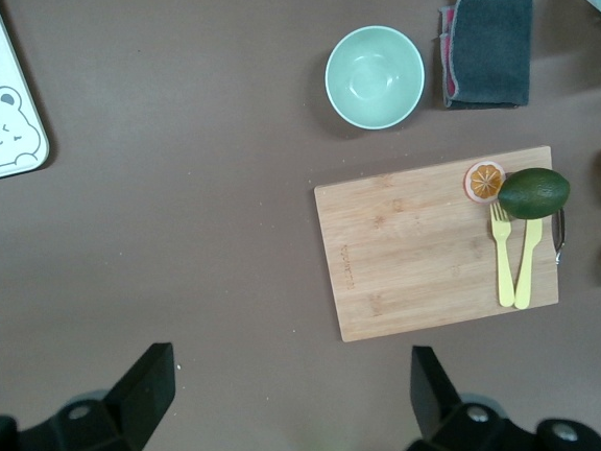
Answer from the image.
Query: How far the fingers are from the wooden cutting board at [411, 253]?
Result: about 17.1 inches
